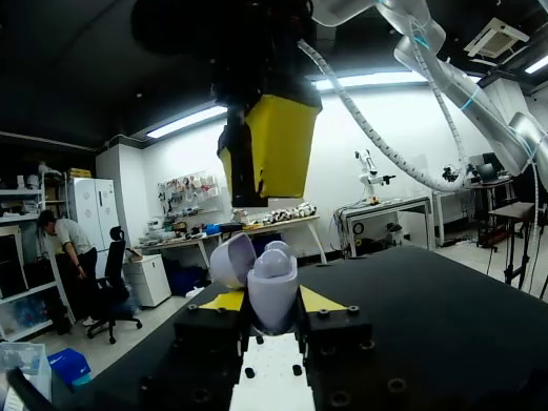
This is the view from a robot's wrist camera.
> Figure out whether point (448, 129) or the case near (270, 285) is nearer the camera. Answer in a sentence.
In the depth comparison of the case near (270, 285) and point (448, 129), the closer one is the case near (270, 285).
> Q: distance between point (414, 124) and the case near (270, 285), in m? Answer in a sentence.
The segment joining point (414, 124) and the case near (270, 285) has a length of 3.663 m.
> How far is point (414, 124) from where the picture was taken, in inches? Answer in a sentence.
The distance from the camera to point (414, 124) is 108.4 in.
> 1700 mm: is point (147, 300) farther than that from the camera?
yes
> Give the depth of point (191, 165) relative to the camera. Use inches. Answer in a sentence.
The estimated depth of point (191, 165) from the camera is 132.6 in.
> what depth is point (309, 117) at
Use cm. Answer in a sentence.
The camera sees point (309, 117) at a depth of 8.3 cm.
